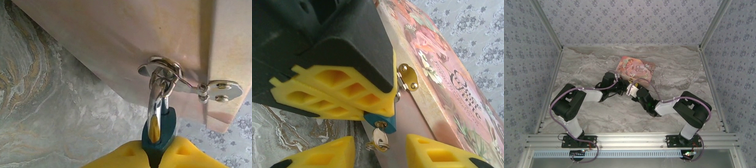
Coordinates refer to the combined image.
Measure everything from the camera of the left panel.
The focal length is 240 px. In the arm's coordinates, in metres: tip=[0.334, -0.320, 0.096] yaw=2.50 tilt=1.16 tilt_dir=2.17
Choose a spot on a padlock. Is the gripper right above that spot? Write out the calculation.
Padlock: pixel (158, 131)
Where the gripper would land: (8, 92)
Offset right in the picture ≈ 0.001 m
Offset up in the picture ≈ 0.017 m (measured in the arm's xy plane; from this camera angle, the point appears below the landing spot)
Picture right, in the arm's axes = (cos(yaw), sin(yaw)) = (cos(2.50), sin(2.50)) = (-0.801, 0.598)
Picture up, in the arm's axes = (-sin(yaw), cos(yaw)) = (-0.598, -0.801)
Move = offset right × picture right + offset up × picture up = 0.001 × (-0.801, 0.598) + 0.017 × (-0.598, -0.801) = (-0.011, -0.013) m
Target = tip + move = (0.334, -0.320) + (-0.011, -0.013) = (0.323, -0.333) m
Length of the move = √((-0.011)² + (-0.013)²) = 0.017 m
Lined up (within 0.02 m)? 0.017 < 0.02, so yes
